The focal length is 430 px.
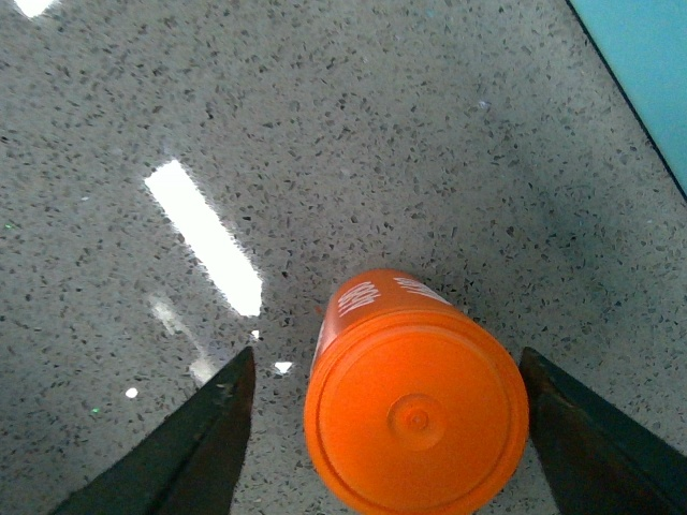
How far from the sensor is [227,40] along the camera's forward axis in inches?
6.11

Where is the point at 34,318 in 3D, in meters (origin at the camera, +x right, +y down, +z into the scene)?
(-0.117, 0.021, 0.160)

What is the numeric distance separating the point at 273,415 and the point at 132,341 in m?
0.06

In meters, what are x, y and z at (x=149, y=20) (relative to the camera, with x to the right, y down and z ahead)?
(-0.071, -0.088, 0.155)

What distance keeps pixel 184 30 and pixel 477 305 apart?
0.15 metres

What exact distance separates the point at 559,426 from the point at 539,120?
11.8 cm

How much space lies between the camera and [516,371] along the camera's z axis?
0.276 feet

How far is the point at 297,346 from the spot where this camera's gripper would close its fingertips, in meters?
0.07

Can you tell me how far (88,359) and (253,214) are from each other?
0.09m

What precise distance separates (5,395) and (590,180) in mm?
237

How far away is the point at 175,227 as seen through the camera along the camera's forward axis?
15.9 centimetres

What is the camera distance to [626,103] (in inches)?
6.22

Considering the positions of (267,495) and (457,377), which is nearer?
(457,377)

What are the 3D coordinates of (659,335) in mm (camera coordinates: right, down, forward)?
(122, 28, 164)

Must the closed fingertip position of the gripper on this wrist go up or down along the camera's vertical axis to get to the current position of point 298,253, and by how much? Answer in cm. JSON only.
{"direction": "up", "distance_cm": 2.6}

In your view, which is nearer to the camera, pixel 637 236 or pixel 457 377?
pixel 457 377

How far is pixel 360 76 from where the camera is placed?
0.16 m

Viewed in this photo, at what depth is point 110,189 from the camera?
0.518ft

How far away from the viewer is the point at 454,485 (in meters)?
0.08

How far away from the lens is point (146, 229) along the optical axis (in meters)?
0.16

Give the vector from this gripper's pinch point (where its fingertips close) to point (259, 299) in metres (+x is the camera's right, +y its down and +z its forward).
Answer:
(-0.040, -0.008, 0.061)

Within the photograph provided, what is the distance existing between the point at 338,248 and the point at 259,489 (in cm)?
9.9

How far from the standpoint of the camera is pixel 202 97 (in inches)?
6.15

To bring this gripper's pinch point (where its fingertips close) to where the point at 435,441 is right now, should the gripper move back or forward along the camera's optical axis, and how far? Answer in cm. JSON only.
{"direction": "back", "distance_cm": 1.8}
